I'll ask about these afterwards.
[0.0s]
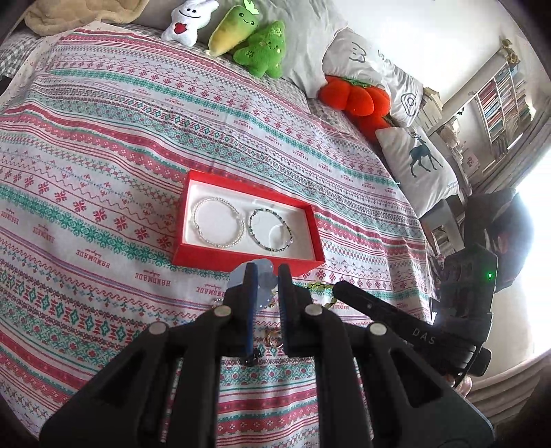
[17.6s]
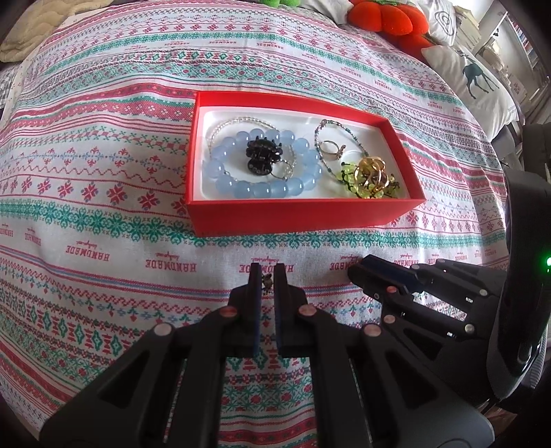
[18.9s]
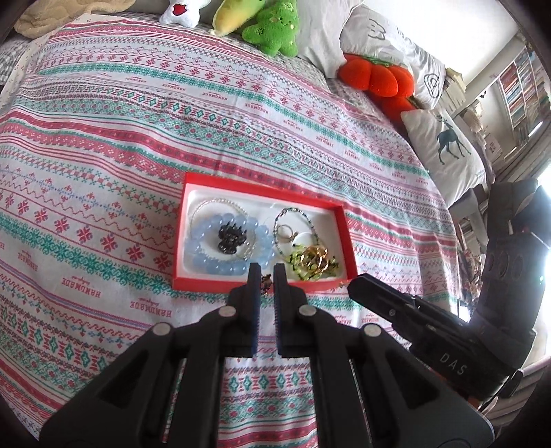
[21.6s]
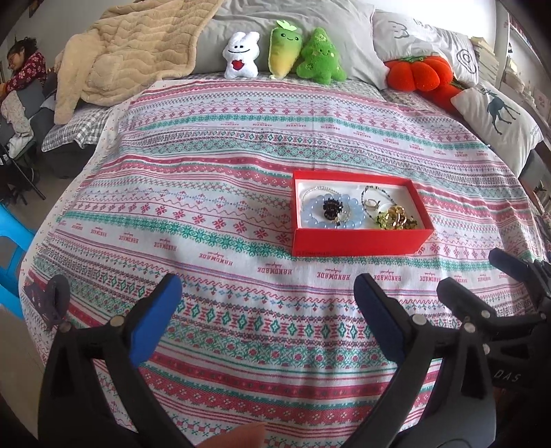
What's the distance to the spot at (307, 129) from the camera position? 15.3 in.
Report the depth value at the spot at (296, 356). 6.6 in.
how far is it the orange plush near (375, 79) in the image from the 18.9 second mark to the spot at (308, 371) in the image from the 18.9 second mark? 32.1 in.
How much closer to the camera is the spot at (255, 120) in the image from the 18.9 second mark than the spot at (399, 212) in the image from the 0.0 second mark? 7.6 in.
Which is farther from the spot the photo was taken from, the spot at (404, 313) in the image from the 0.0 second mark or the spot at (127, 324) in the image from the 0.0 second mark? The spot at (127, 324) in the image from the 0.0 second mark.
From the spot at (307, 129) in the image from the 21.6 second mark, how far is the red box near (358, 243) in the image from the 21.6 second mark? 10.4 in.
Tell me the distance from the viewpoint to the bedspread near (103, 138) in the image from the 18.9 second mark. 6.9 in.
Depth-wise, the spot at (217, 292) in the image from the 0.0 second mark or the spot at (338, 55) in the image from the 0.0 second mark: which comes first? The spot at (217, 292) in the image from the 0.0 second mark.
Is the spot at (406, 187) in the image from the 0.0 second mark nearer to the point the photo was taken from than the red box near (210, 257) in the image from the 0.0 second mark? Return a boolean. False
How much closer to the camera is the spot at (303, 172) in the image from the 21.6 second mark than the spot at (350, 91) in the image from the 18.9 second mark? 13.5 in.
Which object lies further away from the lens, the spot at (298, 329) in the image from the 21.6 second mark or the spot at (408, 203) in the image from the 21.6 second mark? The spot at (408, 203) in the image from the 21.6 second mark.
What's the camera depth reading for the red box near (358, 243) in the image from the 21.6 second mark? 8.6 in.
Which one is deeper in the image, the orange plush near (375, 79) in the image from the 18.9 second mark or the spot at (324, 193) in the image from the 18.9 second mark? The orange plush near (375, 79) in the image from the 18.9 second mark.
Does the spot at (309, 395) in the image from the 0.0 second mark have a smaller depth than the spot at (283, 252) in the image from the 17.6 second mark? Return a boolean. False
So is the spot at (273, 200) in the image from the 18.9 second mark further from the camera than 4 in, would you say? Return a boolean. True
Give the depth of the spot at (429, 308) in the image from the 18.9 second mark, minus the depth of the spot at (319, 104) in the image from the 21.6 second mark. -11.4 in.
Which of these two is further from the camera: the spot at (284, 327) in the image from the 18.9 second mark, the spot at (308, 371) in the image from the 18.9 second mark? The spot at (308, 371) in the image from the 18.9 second mark.
